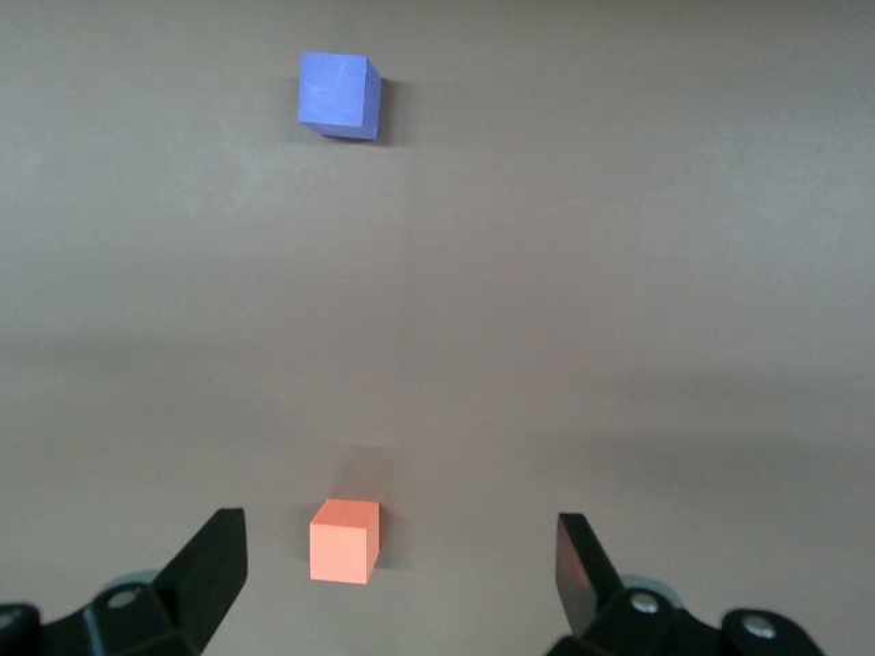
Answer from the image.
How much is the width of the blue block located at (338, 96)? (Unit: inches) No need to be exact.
3 in.

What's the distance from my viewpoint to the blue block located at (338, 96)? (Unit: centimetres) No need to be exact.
47 cm.

